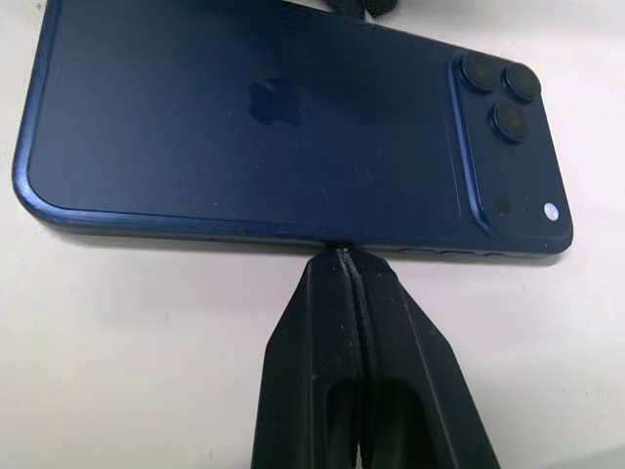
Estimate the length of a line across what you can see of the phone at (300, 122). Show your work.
True size ≈ 15.5 cm
Edges: (25, 108), (550, 136)
Size in pixels = √((550 - 25)² + (136 - 108)²) = 526 px
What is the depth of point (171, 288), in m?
0.090
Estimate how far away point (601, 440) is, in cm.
11.5
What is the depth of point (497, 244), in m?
0.114
